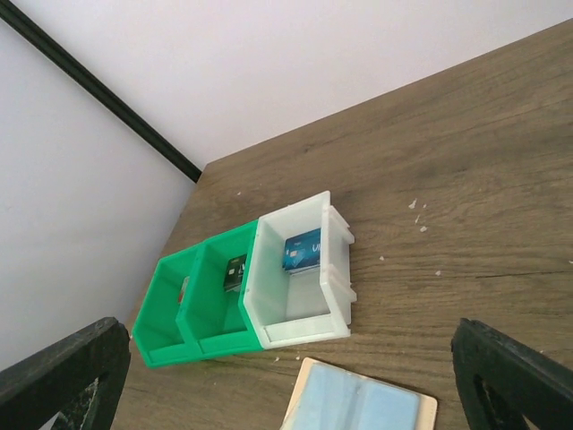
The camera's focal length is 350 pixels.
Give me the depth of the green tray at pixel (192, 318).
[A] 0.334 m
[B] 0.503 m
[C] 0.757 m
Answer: [B]
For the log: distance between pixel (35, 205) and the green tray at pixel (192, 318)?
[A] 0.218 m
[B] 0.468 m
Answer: [B]
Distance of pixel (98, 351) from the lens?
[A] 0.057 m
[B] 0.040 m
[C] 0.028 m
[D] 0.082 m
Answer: [D]
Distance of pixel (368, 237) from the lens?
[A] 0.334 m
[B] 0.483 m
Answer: [B]
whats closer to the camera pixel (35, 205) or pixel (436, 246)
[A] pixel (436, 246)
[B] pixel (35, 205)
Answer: [A]
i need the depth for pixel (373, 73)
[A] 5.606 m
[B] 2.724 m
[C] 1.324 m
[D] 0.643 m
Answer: [D]
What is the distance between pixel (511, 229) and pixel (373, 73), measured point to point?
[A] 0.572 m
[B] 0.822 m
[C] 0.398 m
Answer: [C]
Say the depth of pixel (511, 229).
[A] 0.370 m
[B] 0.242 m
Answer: [A]
